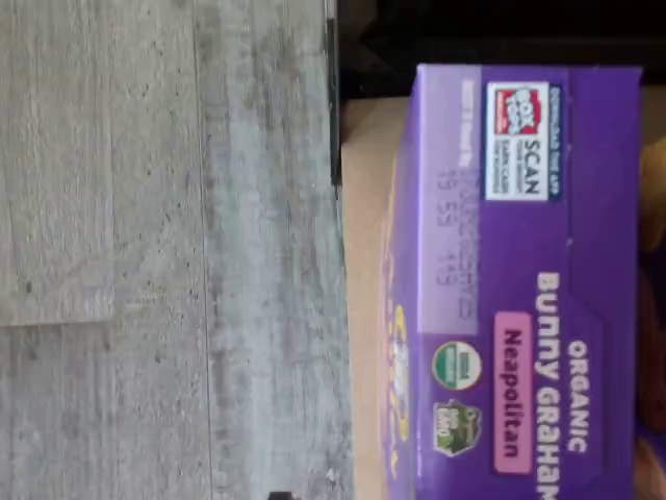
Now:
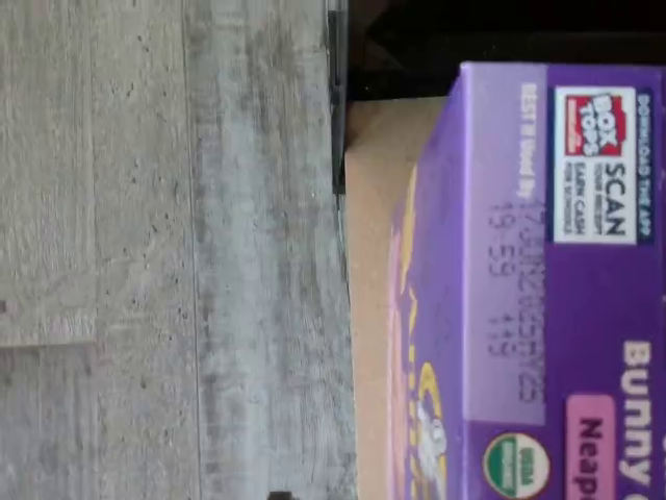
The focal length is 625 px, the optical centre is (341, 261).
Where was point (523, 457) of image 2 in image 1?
[462, 359]
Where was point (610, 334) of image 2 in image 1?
[528, 268]
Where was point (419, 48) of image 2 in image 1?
[406, 51]
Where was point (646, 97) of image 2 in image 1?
[557, 90]
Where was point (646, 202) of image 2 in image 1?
[556, 169]
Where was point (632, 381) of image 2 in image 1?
[544, 302]
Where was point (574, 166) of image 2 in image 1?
[501, 142]
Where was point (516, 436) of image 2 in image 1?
[457, 344]
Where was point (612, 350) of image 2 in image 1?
[529, 279]
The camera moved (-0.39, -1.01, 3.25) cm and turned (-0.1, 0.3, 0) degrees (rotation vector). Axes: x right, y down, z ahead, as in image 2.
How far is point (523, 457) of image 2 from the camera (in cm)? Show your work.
Same point in image 1: (462, 359)
Lens distortion: small
Without the rotation = (462, 359) rotated by (0.1, -0.3, 0) degrees = (459, 358)
Shift in y = 358 - 457 = -99 px
Pixels from centre = 358 - 261 = 97 px
Depth = (focal length * move down - pixels from centre * move ahead) / shift = (625 * (-1.01) - 97 * 3.25) / (-99) = (-631.25 - 315.25) / (-99) = -946.5 / (-99) = 9.6 cm
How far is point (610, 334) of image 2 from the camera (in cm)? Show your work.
Same point in image 1: (528, 268)
Lens distortion: small
Without the rotation = (528, 268) rotated by (0.1, -0.3, 0) degrees = (524, 267)
Shift in x = 524 - 610 = -86 px
Pixels from centre = 524 - 341 = 183 px
Depth = (focal length * move right - pixels from centre * move ahead) / shift = (625 * (-0.39) - 183 * 3.25) / (-86) = (-243.75 - 594.75) / (-86) = -838.5 / (-86) = 9.8 cm
